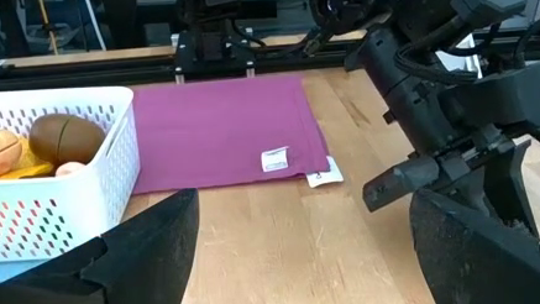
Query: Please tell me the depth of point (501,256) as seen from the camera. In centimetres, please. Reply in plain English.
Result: 7.1 centimetres.
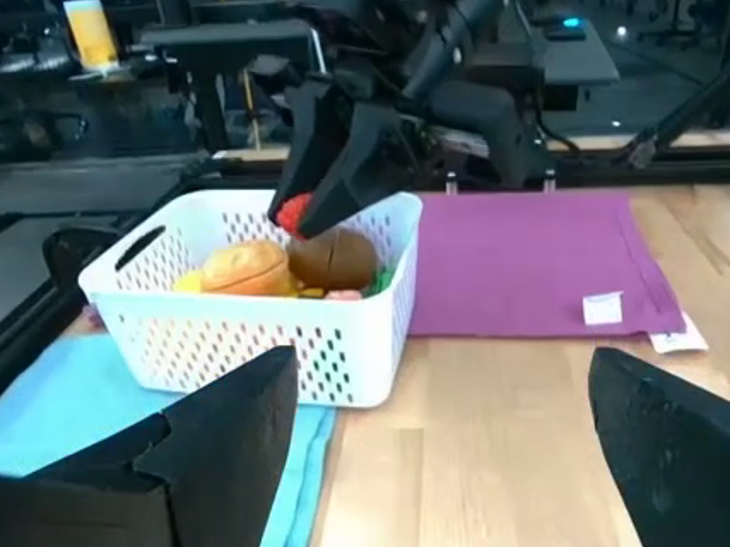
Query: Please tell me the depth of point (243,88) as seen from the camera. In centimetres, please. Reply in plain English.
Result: 240.6 centimetres.
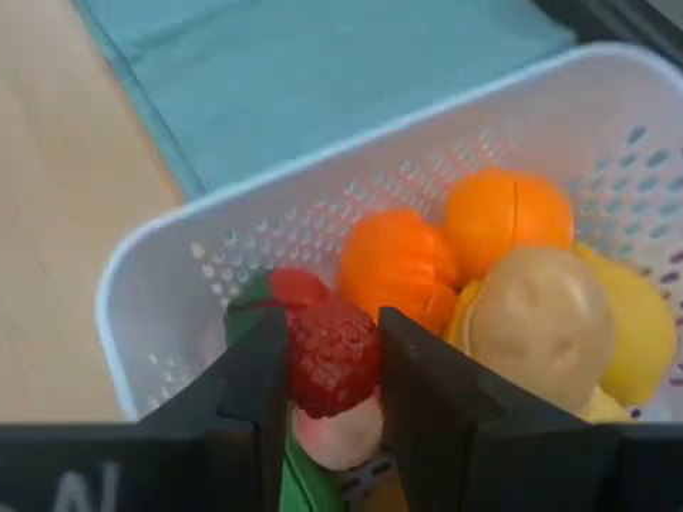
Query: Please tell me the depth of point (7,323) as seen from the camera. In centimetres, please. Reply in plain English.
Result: 19.6 centimetres.
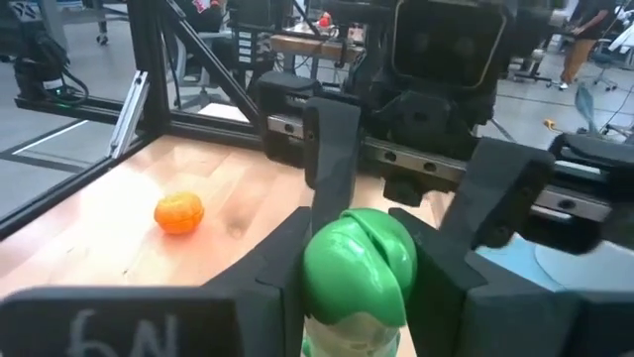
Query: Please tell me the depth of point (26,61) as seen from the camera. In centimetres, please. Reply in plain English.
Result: 57.0 centimetres.
